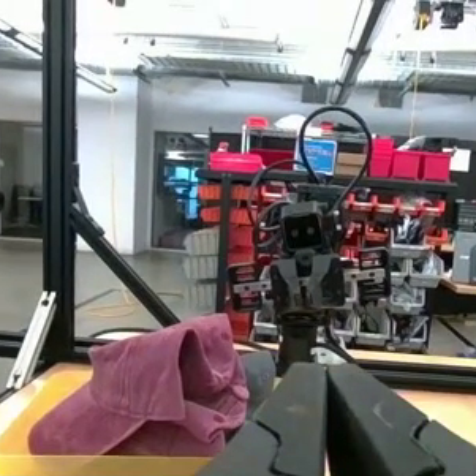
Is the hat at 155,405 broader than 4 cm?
yes
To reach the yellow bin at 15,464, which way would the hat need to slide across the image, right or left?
left
